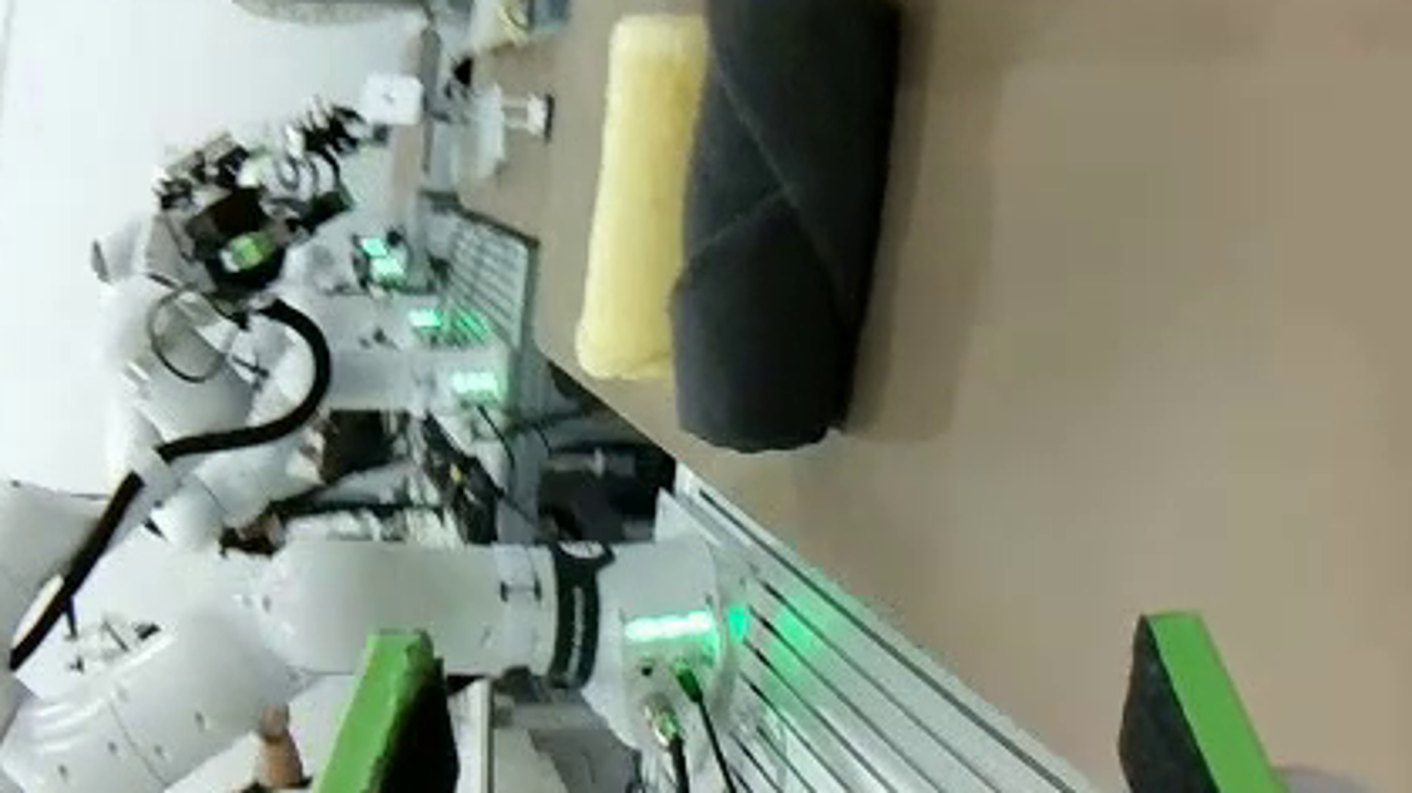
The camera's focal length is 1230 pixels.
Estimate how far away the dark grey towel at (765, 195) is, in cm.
53.6
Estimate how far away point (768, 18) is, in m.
0.497
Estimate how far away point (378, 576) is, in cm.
90.9
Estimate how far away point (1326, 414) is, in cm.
30.4
